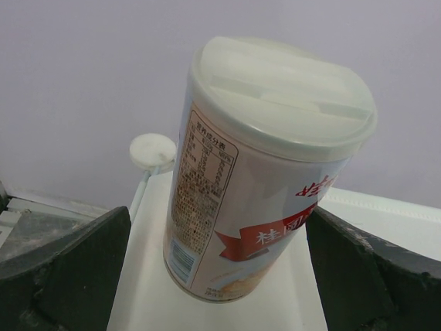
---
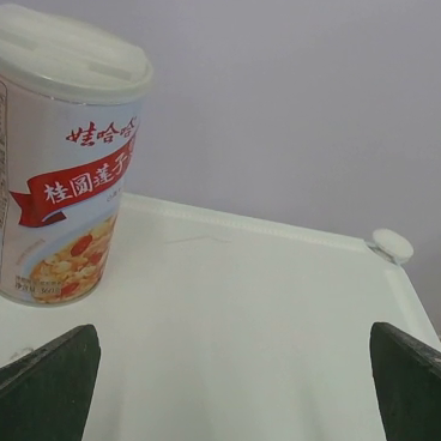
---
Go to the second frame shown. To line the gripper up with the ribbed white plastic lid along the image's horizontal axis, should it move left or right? left
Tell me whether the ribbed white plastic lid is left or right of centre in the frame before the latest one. right
